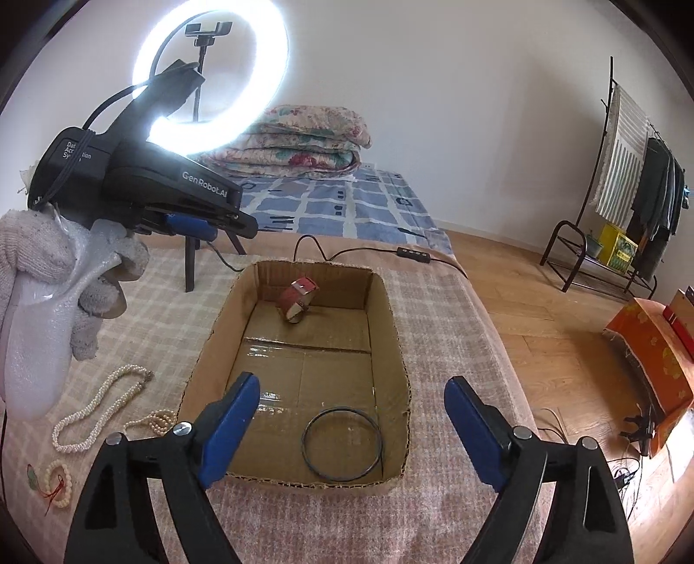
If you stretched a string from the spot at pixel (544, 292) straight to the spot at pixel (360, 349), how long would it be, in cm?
138.2 centimetres.

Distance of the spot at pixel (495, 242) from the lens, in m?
1.614 metres.

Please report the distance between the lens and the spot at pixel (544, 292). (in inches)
46.8 inches.

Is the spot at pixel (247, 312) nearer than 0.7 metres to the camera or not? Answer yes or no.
Yes.

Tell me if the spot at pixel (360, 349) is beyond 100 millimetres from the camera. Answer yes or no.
Yes.

